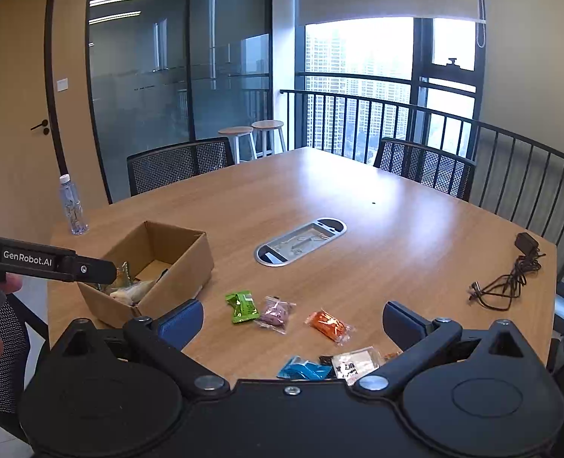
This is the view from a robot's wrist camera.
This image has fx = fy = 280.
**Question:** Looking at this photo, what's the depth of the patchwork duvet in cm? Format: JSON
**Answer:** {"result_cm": null}

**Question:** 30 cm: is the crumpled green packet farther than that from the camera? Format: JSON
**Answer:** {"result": true}

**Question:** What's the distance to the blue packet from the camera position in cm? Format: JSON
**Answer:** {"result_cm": 33.8}

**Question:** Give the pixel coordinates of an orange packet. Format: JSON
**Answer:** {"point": [329, 327]}

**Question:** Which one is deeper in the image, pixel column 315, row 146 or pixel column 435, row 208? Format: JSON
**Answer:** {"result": "pixel column 315, row 146"}

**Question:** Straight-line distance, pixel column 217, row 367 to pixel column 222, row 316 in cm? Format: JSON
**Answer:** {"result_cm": 10.4}

